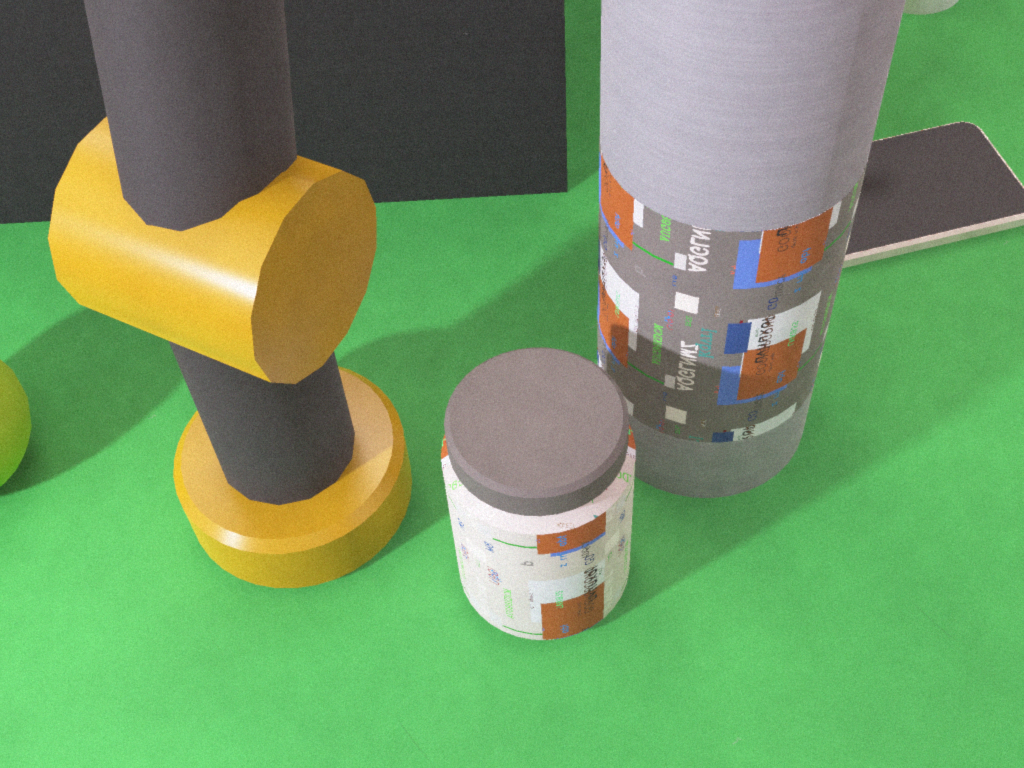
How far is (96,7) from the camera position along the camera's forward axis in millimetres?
330

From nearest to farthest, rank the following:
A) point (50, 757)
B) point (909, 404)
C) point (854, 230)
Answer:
1. point (50, 757)
2. point (909, 404)
3. point (854, 230)

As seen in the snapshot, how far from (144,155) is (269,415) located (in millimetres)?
113

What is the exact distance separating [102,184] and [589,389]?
16.6cm

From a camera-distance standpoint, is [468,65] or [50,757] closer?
[50,757]

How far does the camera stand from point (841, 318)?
568 mm

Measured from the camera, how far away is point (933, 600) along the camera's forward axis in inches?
18.98

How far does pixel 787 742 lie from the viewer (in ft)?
1.480

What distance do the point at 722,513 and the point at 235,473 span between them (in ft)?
0.633

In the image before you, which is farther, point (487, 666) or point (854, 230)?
point (854, 230)

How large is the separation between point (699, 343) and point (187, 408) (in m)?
0.240

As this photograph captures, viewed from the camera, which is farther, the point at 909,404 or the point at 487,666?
the point at 909,404

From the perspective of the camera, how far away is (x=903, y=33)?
2.250 feet

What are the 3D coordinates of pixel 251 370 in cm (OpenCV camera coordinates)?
(-8.0, -0.4, 38.6)

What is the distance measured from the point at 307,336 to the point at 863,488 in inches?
9.60

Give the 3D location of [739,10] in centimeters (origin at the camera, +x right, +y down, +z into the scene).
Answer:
(5.9, -9.7, 32.9)

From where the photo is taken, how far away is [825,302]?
0.442 meters

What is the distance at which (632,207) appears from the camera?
1.331ft

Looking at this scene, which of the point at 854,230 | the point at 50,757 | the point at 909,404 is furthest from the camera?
the point at 854,230

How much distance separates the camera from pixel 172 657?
483mm

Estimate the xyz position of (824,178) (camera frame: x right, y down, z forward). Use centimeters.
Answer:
(9.4, -6.2, 38.1)

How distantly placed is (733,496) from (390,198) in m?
0.231

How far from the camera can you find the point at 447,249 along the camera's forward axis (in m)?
0.605
